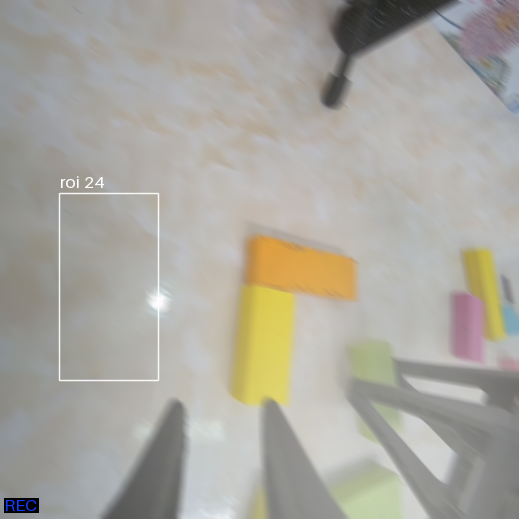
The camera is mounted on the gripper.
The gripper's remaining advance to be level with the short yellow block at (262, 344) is six centimetres.
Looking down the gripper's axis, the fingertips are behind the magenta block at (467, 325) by sixteen centimetres.
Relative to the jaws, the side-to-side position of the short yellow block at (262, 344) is two centimetres right.
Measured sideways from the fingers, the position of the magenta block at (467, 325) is twenty-four centimetres right.
